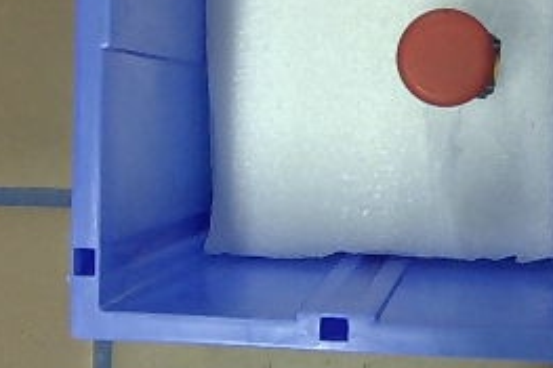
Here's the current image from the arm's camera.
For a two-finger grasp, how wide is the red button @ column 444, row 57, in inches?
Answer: Approx. 1.6 inches.
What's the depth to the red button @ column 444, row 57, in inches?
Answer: Approx. 14.8 inches.
